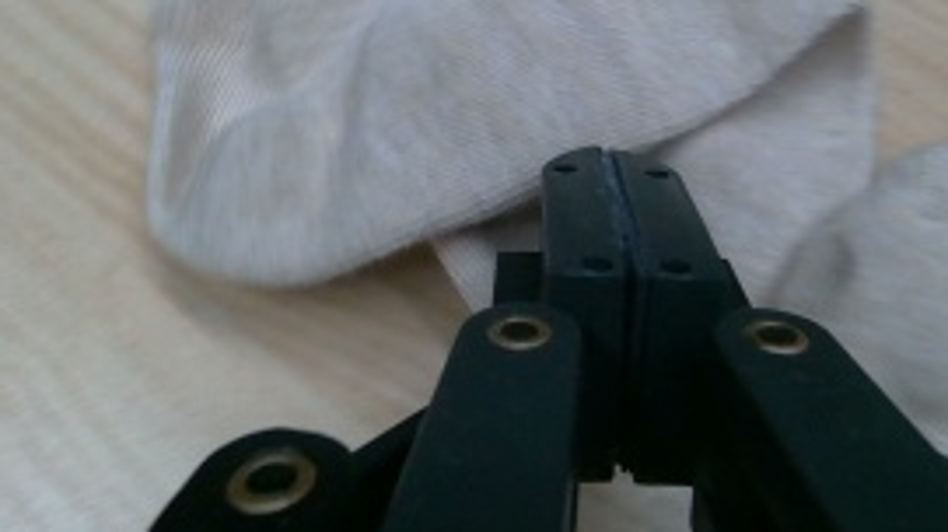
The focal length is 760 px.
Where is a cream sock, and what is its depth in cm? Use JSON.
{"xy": [432, 22], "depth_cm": 10.6}
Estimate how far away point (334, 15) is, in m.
0.11
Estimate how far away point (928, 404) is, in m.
0.09
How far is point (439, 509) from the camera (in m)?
0.05
